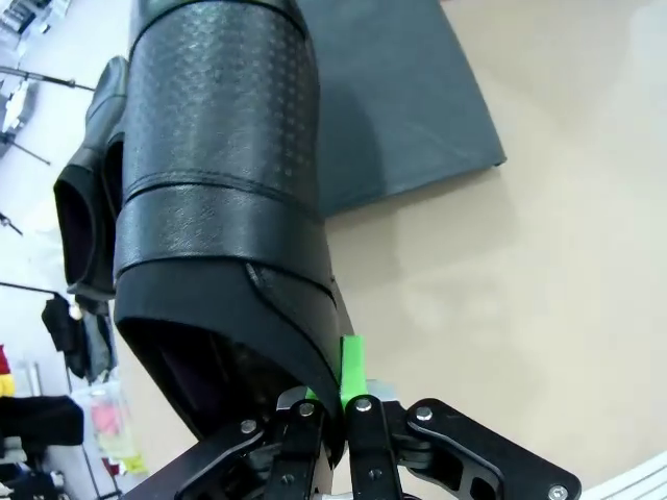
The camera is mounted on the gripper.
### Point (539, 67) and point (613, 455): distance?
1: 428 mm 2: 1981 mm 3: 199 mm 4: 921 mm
1

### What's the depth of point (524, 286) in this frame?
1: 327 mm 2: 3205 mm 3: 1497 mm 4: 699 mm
1

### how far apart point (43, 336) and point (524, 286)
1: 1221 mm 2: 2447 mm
2

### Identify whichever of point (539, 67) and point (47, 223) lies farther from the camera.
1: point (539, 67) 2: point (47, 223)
2

